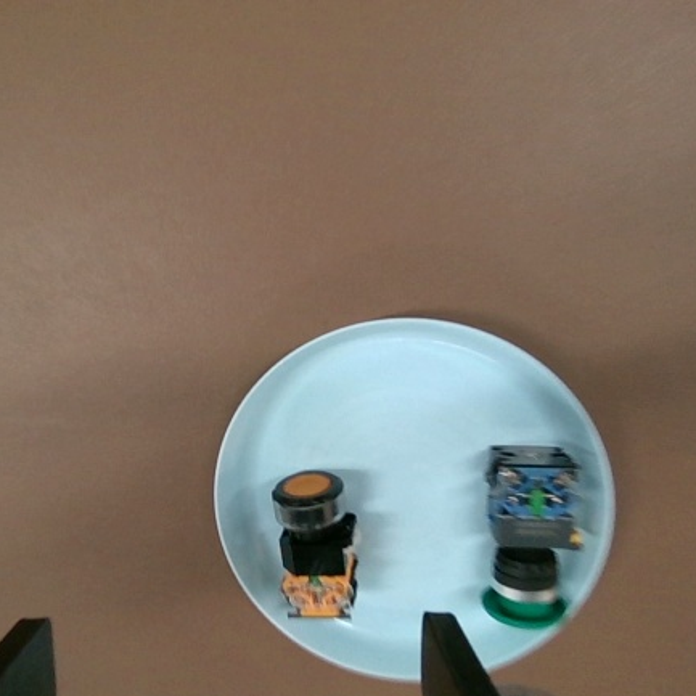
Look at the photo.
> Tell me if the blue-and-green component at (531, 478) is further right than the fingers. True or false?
true
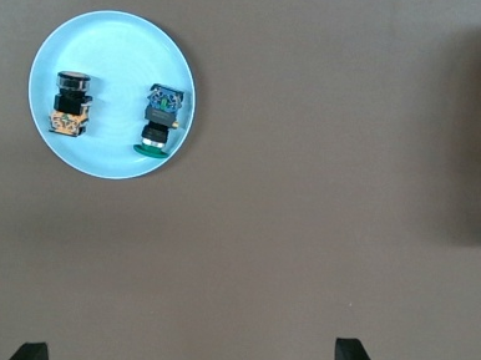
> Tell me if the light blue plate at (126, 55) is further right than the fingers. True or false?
false
